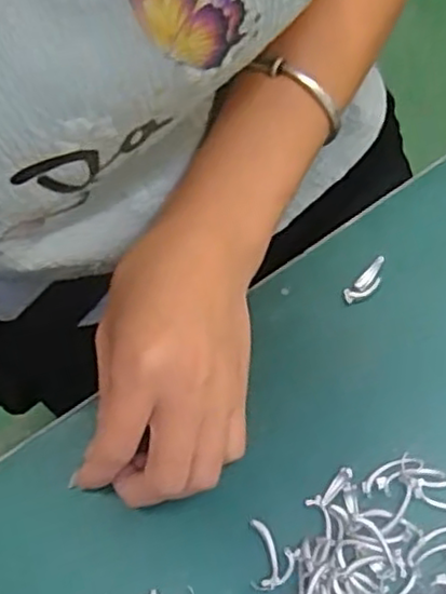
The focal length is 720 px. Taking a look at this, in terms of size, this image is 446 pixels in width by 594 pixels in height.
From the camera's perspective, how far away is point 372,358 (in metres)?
0.34

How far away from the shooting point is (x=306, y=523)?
31.4cm

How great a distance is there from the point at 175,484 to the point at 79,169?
0.13m

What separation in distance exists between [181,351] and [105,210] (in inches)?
3.53

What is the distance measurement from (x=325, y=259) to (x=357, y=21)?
0.385 feet

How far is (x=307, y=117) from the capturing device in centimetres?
34.8

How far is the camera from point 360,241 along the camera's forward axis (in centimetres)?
36.3

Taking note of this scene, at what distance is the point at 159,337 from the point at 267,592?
12.3cm

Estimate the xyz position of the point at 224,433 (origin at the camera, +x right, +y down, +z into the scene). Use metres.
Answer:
(0.001, 0.059, 0.307)

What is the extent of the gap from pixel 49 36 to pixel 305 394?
183mm

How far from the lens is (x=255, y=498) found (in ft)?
1.05

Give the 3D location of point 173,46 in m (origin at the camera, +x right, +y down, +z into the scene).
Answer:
(-0.015, -0.081, 0.247)

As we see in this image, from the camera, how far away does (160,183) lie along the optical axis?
357 millimetres

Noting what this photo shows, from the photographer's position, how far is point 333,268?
0.36 meters

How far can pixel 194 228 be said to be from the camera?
1.069 feet

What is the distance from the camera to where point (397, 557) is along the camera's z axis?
305mm

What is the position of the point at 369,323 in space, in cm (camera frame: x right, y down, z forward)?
(7.2, 1.3, 34.5)
